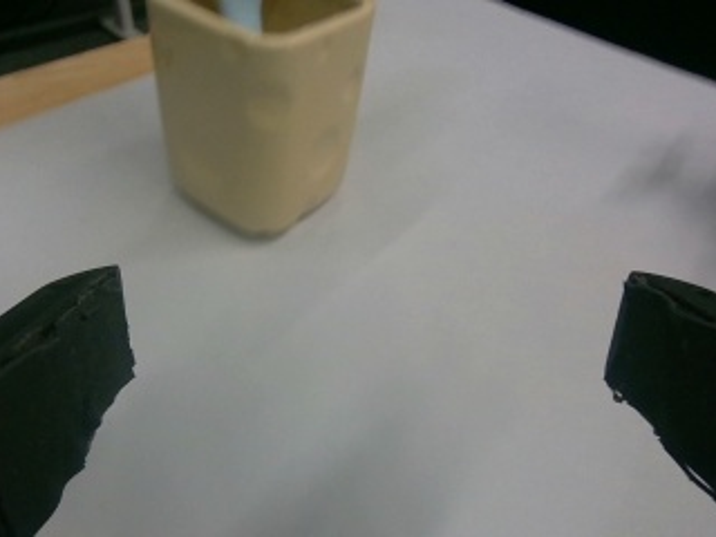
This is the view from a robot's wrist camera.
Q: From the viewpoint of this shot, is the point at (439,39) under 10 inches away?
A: no
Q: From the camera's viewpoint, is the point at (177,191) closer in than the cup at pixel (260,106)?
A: no
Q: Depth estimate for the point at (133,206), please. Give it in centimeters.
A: 26.1
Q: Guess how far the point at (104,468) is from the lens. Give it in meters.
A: 0.171
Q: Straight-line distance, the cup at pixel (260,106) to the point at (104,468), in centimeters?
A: 15.4
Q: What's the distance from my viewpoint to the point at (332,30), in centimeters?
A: 20.0
